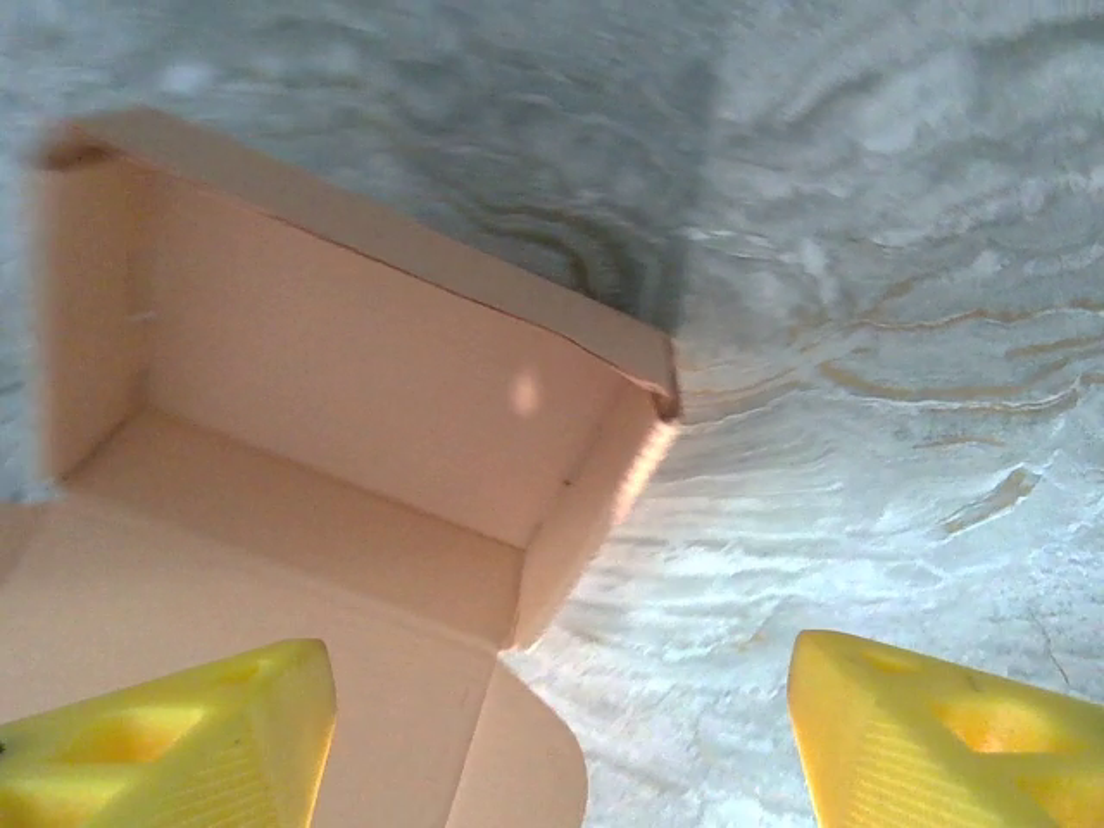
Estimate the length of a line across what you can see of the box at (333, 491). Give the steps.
Actual size: about 15.2 cm
Edges: (42, 422), (590, 553)
Size in pixels = sqrt((590 - 42)^2 + (553 - 422)^2) = 563 px
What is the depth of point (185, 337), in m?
0.20
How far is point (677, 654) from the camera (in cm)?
22.4
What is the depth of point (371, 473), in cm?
22.9
